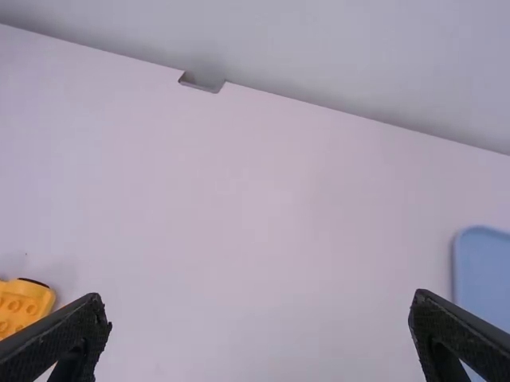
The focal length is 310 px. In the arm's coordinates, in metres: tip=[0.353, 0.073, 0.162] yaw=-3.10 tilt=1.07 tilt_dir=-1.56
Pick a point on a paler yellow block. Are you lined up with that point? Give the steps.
Paler yellow block: pixel (27, 300)
Going straight down, the gripper lands at: (244, 374)
Error right in the image ~ -0.182 m
Error up in the image ~ 0.050 m
Image right, in the arm's axes = (cos(yaw), sin(yaw)) = (cos(-3.10), sin(-3.10)) = (-0.999, -0.042)
Image up, in the arm's axes = (-sin(yaw), cos(yaw)) = (0.042, -0.999)
Move = error right * image right + error up * image up = -0.182 * (-0.999, -0.042) + 0.050 * (0.042, -0.999) = (0.184, -0.042) m
Goal = tip + move = (0.353, 0.073) + (0.184, -0.042) = (0.537, 0.031) m
Distance to move = sqrt(0.184**2 + (-0.042)**2) = 0.189 m
Lined up (within 0.02 m)? 0.189 >= 0.02, so no
